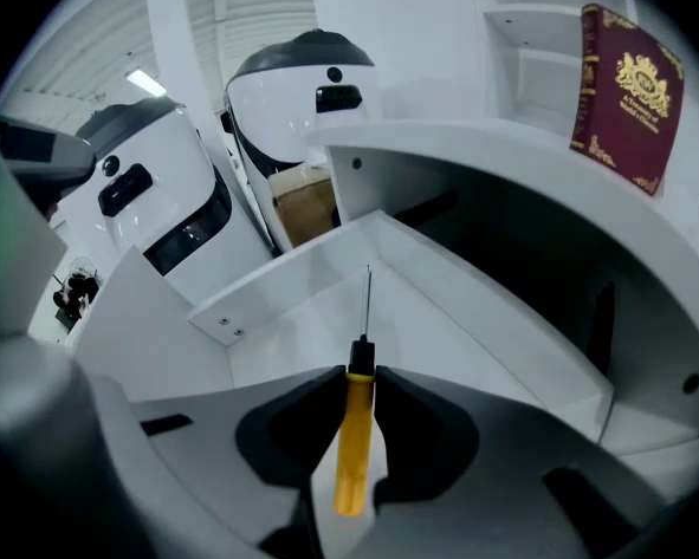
How far from the camera would you say pixel [331, 162] is? Round it.
20 centimeters
Need the camera-distance difference: pixel [325, 195] minus the open white drawer @ [323, 309]. Round it.
8 centimeters
what depth is pixel [432, 297] at
Round it.
22 centimeters
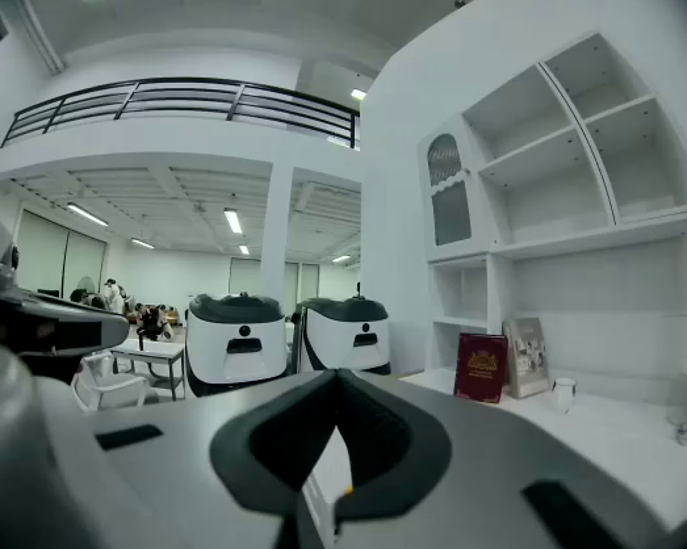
How far from the camera would you say pixel [239, 326] is? Round it.
90 centimeters
Need the camera-distance difference: pixel [357, 242] minus pixel [309, 363]. Round it.
399 centimeters
what depth is pixel [368, 305] at
Round it.
126 centimeters
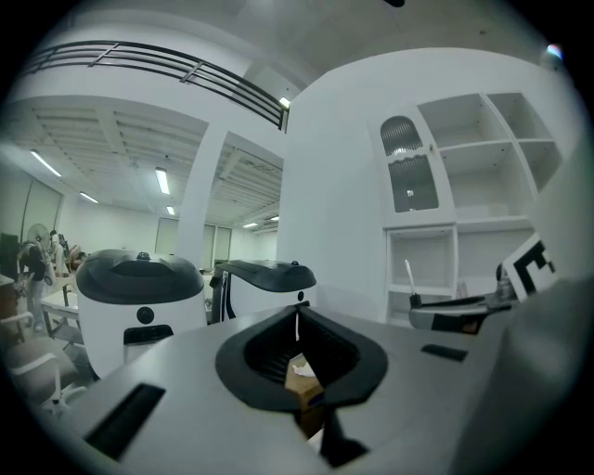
How far from the camera would you say pixel [230, 121] is? Round it.
129 centimeters
Need the camera-distance difference: pixel [280, 136] minus pixel [239, 276]. Round it.
110 centimeters
what depth is pixel [286, 254] at
Round it.
151 centimeters
